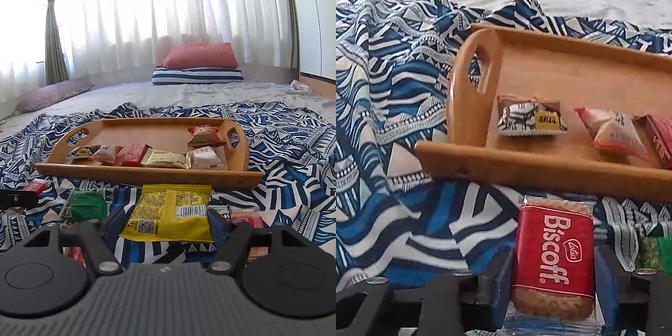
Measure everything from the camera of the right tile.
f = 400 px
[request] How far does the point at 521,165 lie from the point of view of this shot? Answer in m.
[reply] It's 0.244 meters away.
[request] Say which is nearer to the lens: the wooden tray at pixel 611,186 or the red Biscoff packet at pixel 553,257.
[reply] Going with the red Biscoff packet.
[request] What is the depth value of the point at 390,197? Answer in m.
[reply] 0.221 meters.
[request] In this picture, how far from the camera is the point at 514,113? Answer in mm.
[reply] Its depth is about 286 millimeters.
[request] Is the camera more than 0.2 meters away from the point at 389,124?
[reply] Yes.
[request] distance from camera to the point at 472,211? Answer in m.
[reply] Maybe 0.237 meters.
